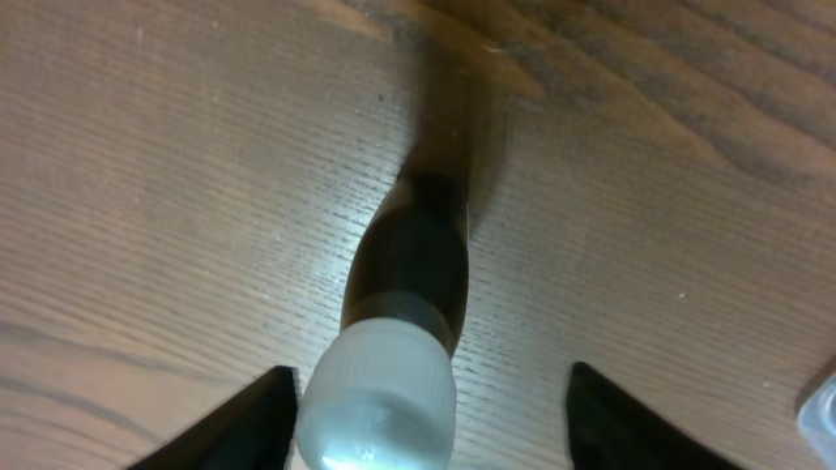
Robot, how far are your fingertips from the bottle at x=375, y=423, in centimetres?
The gap from the gripper tips to the bottle at x=375, y=423 is around 2.3 cm.
